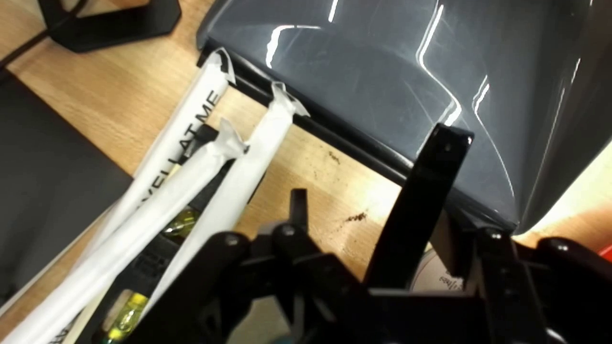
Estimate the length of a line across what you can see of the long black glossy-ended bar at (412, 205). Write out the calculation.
True size: about 1.7 cm
Edge pixels: (397, 199), (438, 217)
Size in pixels = sqrt((438 - 397)^2 + (217 - 199)^2) = 45 px
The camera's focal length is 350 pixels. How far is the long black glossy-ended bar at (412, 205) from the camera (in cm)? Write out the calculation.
Depth = focal length * true size / size in pixels = 350 * 1.7 / 45 = 13.2 cm
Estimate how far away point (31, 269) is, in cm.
16.1
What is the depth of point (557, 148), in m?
0.227
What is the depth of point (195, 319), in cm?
8.1
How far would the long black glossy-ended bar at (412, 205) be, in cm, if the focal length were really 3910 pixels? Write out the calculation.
Depth = focal length * true size / size in pixels = 3910 * 1.7 / 45 = 147.7 cm
